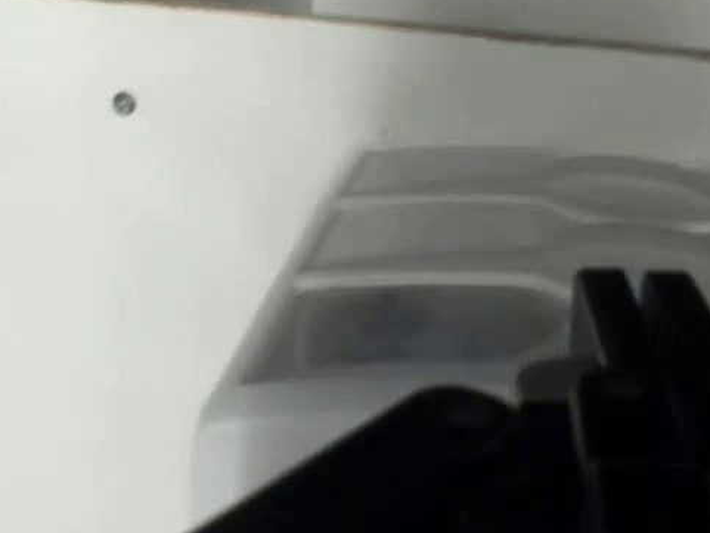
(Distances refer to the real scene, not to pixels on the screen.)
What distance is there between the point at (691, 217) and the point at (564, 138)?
8.0 centimetres
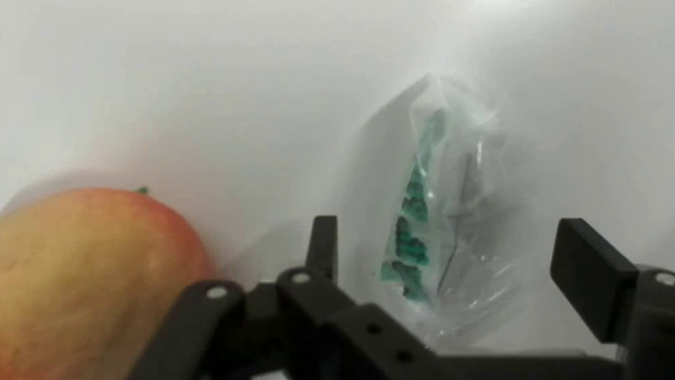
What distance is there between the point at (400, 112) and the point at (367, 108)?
1.1 centimetres
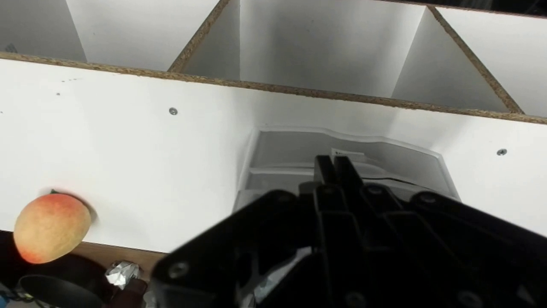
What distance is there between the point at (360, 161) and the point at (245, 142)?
11.1 centimetres
